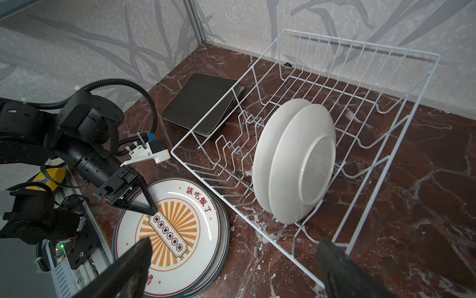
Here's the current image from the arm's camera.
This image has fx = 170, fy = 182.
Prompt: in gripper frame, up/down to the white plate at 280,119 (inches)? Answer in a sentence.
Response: I'd say 0.5 in up.

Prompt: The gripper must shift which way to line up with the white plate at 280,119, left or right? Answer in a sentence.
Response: I'm going with right.

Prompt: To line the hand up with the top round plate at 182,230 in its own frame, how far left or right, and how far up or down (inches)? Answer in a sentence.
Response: The gripper should go 4.0 in to the left and 8.3 in down.

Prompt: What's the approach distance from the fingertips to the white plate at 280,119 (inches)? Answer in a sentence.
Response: It's 7.0 in.

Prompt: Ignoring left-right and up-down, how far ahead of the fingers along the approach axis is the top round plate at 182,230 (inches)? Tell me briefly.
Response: Still 7.2 in.

